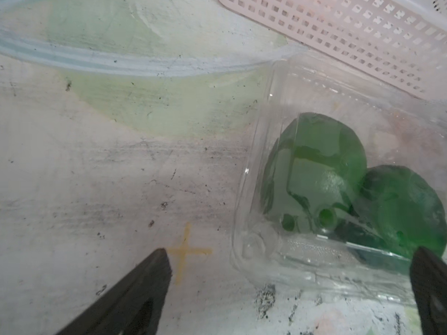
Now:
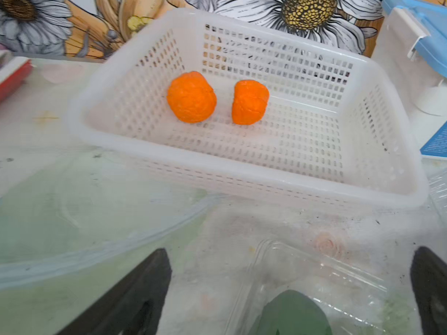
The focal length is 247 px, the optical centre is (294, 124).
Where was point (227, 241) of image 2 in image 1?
[313, 90]
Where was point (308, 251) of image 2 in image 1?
[389, 119]
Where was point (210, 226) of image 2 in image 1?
[295, 72]
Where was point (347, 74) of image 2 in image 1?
out of view
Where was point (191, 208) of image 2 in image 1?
[275, 51]
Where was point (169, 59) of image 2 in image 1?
out of view
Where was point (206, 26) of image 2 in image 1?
out of view
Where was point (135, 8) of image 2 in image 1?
out of view
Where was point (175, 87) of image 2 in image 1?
out of view
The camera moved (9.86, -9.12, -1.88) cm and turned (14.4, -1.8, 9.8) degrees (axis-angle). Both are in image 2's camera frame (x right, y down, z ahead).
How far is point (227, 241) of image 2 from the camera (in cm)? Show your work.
Match in image 1: (313, 90)
Lens distortion: small, but non-square pixels can throw off triangulation
Depth: about 26.6 cm
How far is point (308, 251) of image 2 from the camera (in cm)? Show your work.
Match in image 1: (389, 119)
Lens distortion: small, but non-square pixels can throw off triangulation
Depth: about 27.9 cm
